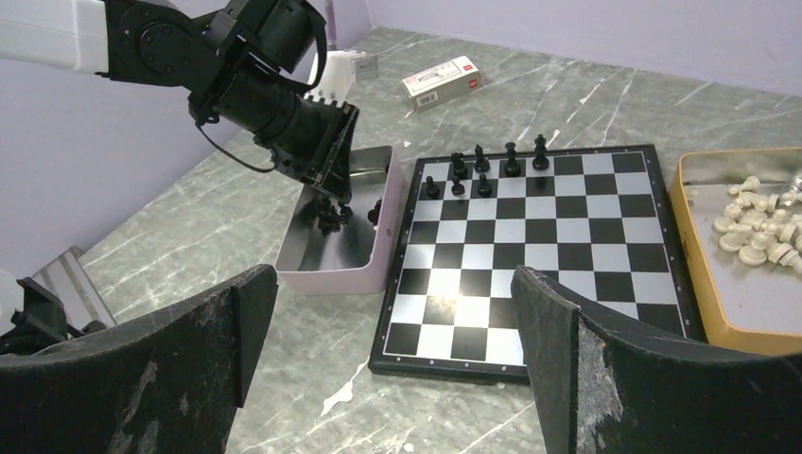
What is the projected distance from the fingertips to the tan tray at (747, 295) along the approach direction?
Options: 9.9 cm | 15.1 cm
9.9 cm
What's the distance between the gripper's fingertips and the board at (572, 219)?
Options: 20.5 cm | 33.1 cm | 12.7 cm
33.1 cm
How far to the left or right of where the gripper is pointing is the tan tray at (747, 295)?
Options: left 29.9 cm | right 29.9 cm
right 29.9 cm
